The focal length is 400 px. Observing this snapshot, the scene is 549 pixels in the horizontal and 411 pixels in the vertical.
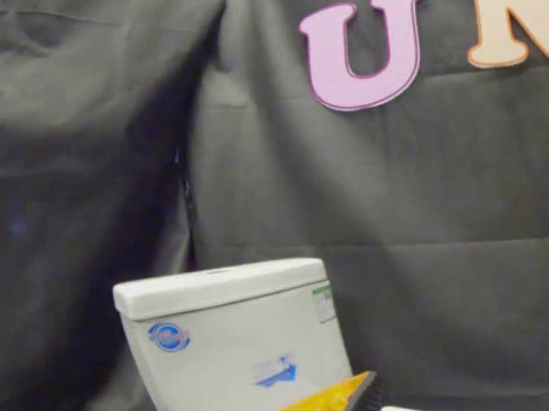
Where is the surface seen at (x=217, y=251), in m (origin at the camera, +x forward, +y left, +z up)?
(0.927, 0.139, -0.114)

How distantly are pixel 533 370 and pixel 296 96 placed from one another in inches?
32.89

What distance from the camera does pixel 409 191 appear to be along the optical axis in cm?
73.1

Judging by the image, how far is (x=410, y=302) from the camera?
728 millimetres

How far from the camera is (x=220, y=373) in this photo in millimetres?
496

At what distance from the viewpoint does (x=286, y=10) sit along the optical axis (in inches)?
35.99

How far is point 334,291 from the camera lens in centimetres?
82.2

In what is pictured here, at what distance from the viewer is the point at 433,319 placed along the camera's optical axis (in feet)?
2.30

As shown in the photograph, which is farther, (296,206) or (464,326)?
(296,206)

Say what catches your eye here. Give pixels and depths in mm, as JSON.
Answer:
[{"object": "tank", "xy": [231, 344], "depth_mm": 517}]

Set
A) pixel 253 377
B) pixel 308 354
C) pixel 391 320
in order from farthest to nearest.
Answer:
pixel 391 320 → pixel 308 354 → pixel 253 377

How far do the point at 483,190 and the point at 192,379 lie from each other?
0.60 m

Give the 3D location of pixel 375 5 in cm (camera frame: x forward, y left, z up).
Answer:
(75.0, -16.1, 49.2)

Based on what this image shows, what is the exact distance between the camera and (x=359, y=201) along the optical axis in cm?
78.9

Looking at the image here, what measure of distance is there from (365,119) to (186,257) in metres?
0.51

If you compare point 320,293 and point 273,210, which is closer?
point 320,293

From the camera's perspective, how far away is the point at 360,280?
787 millimetres

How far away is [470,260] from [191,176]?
673 millimetres
